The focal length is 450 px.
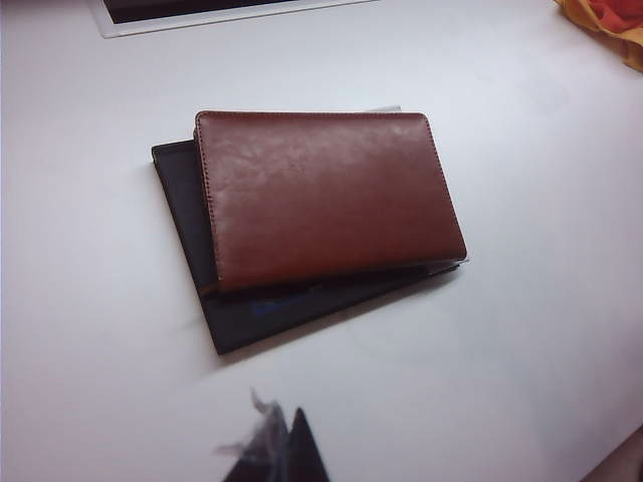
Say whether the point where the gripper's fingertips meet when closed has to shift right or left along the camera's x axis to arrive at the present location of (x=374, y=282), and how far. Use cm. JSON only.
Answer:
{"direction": "right", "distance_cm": 4.7}

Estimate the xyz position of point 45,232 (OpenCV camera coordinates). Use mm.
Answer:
(-213, -7, 344)

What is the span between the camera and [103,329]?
1.098 feet

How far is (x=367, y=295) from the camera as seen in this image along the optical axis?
38.6cm

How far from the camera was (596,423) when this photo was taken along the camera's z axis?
0.442 metres

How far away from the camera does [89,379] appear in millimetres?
322

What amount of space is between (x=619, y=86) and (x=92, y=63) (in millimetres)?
662

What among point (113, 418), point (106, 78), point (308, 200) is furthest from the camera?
point (106, 78)

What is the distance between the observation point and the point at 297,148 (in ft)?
1.261

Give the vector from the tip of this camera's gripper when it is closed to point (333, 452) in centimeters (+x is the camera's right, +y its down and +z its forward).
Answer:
(1.2, 12.6, 26.2)

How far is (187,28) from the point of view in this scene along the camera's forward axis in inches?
17.51

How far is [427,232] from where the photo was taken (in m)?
0.400

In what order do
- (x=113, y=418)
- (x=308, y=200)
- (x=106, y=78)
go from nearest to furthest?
(x=113, y=418), (x=308, y=200), (x=106, y=78)

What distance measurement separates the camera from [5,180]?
347 mm

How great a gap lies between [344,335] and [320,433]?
79 mm

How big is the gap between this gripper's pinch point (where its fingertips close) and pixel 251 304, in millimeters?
262

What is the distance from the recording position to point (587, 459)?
1.395 ft

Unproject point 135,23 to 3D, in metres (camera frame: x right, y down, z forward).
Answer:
(-0.182, -0.204, 0.428)

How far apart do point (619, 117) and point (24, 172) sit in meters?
0.688

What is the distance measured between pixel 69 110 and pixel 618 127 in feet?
2.110

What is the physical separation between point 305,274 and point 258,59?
240 mm

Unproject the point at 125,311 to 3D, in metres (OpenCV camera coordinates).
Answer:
(-0.153, 0.052, 0.343)

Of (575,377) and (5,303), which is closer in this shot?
(5,303)

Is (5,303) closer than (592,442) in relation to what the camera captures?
Yes

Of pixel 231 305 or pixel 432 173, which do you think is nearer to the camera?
pixel 231 305

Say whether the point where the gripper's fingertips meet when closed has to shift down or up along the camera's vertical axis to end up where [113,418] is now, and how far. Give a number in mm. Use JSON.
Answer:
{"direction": "down", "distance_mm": 84}

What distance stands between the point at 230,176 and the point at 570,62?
1.711 feet
